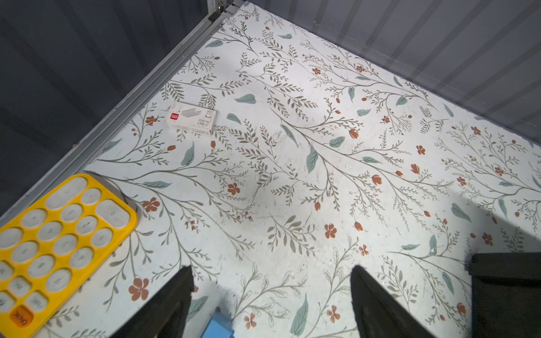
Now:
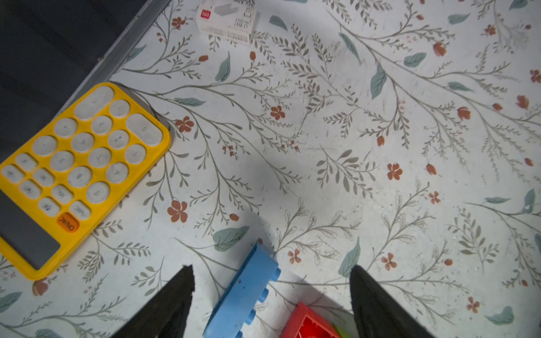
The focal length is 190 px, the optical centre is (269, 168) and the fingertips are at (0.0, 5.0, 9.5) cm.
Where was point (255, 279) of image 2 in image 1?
out of view
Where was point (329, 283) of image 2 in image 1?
out of view
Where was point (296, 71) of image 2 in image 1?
[248, 154]
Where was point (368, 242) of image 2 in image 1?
[315, 298]
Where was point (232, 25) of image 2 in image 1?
[196, 124]
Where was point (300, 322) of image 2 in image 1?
out of view
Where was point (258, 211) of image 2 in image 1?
[217, 280]
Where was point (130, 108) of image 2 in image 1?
[101, 195]
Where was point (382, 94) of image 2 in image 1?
[316, 169]
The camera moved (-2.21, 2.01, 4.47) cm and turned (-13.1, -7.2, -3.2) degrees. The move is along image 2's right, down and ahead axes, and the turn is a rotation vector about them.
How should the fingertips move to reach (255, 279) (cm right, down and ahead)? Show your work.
In image 1: out of view, so can't triangulate
Depth by eye ≈ 13.5 cm
Right of the camera ≈ -1.0 cm
Down from the camera ≈ 7.4 cm
From the fingertips = (right, down, depth) - fingertips = (-1.0, 7.4, 13.5) - (0.0, 5.0, 9.5) = (-1.0, 2.4, 4.0) cm
Between the fingers? no
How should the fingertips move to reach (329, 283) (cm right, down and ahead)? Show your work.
In image 1: out of view, so can't triangulate
Depth by eye ≈ 16.6 cm
Right of the camera ≈ 5.2 cm
Down from the camera ≈ 9.4 cm
From the fingertips = (right, down, depth) - fingertips = (5.2, 9.4, 16.6) - (0.0, 5.0, 9.5) = (5.2, 4.4, 7.1) cm
Between the fingers? no
